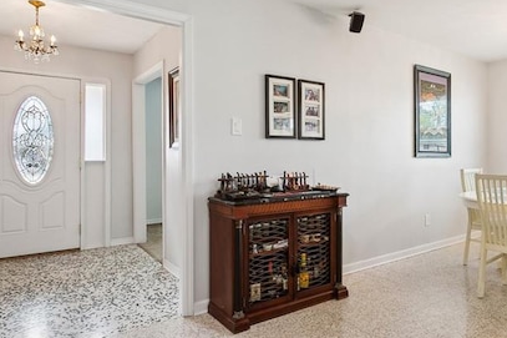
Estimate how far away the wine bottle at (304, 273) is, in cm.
286.9
